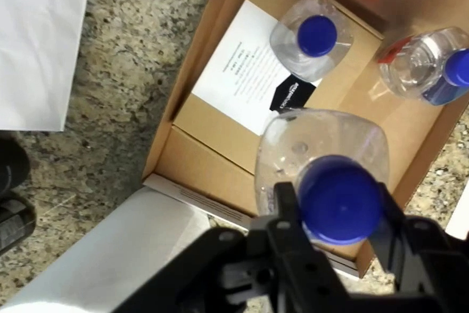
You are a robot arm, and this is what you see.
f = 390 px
To grasp the blue cap near (317,32), what opening width is needed? Tell me briefly.
=> In reality, the blue cap near (317,32) is 3.0 cm wide.
